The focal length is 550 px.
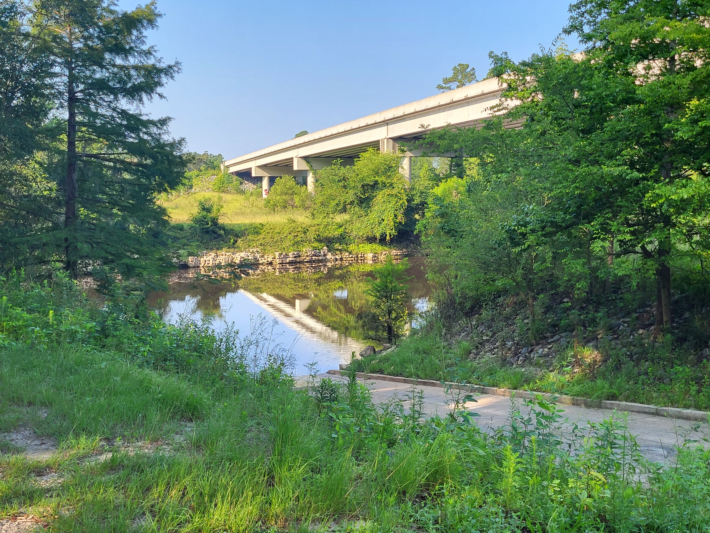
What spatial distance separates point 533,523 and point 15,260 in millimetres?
15377

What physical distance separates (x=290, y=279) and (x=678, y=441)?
32.7m

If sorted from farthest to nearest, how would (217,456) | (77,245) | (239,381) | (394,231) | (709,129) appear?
(394,231)
(77,245)
(709,129)
(239,381)
(217,456)

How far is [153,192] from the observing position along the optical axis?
62.8 ft

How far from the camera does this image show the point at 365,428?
455 centimetres

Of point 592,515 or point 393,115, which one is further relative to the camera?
point 393,115

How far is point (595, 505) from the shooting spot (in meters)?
3.30

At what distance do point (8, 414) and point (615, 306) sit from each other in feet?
38.5

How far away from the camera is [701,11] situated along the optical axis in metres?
8.10

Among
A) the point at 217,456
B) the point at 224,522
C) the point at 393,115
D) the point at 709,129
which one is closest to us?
the point at 224,522

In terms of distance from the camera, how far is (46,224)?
16.3 metres

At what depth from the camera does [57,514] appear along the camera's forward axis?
9.78 feet

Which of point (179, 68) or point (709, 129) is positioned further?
point (179, 68)

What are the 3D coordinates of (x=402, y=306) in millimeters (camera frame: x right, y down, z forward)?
(1667, 1382, 19141)

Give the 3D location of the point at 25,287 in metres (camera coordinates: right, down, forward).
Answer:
(-5.85, 0.37, 9.70)

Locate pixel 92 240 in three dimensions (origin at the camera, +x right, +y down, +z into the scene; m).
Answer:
(-7.80, -0.76, 16.23)

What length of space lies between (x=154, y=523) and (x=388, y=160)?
44902 millimetres

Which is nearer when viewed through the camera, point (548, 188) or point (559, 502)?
point (559, 502)

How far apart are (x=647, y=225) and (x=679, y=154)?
1208 mm

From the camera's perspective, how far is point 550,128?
10172 mm

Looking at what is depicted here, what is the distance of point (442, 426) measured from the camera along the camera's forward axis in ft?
14.9

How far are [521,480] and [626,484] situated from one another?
2.44ft

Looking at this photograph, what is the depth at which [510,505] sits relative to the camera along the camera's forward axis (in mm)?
3383
